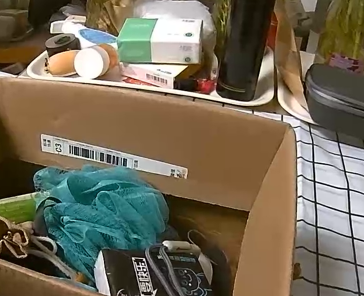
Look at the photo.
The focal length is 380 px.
Could you tell me how far apart the spot at pixel [48, 294] and the spot at pixel [3, 157] really are? A rough figure will do. -> Approximately 23 centimeters.
Kindly provide the distance between the spot at pixel [342, 251] and the spot at pixel [252, 197]. A rough figure will do. -> ~17 centimeters
Is the spot at pixel [55, 216] located more distant from the camera compared to the spot at pixel [48, 294]? -> Yes.
